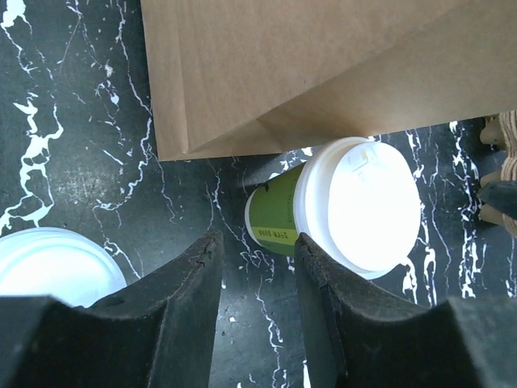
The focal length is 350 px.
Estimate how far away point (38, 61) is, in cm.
24.1
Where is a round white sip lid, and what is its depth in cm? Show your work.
Position in the image: (375, 204)
Endpoints: (374, 141), (374, 271)
Size in the image = 271 − 141 = 130 px
True size ≈ 7.7 cm
Depth = focal length × true size ÷ size in the image = 350 × 7.7 ÷ 130 = 20.7 cm
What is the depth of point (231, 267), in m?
0.294
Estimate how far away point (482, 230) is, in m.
0.468
